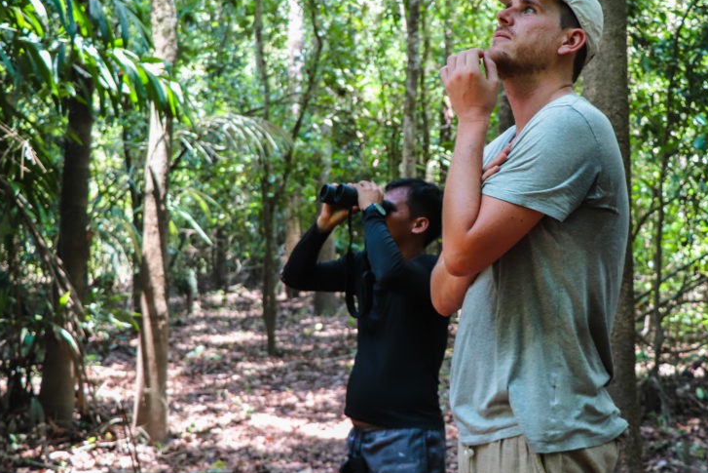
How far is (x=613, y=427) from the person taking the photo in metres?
1.91

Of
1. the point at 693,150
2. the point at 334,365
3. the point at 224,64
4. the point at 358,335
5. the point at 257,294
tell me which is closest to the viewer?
the point at 358,335

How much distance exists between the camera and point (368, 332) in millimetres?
3182

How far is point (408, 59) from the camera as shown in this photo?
7.98 metres

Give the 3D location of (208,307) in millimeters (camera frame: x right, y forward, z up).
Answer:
(-2771, 17631, -1356)

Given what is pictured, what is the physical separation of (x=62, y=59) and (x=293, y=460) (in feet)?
11.2

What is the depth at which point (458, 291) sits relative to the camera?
2127 millimetres

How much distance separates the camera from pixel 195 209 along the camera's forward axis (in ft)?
53.8

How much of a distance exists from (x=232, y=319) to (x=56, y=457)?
9153 mm

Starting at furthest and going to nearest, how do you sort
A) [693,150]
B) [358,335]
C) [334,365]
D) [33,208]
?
1. [334,365]
2. [693,150]
3. [33,208]
4. [358,335]

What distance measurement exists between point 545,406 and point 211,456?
218 inches

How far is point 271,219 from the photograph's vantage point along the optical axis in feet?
37.0

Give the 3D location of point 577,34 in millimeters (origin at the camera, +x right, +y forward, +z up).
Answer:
(524, 2104, 472)

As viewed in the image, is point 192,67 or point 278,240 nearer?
point 192,67

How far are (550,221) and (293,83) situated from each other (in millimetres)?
11684

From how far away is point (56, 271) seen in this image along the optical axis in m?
6.32

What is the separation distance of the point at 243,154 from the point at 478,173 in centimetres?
924

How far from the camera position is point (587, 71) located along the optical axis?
3.72 metres

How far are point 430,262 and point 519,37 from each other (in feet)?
3.78

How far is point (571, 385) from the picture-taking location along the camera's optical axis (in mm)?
1863

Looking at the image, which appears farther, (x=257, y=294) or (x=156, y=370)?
(x=257, y=294)

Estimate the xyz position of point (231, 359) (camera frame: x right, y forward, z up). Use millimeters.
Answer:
(-1528, 11514, -1529)

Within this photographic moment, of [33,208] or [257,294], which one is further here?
[257,294]
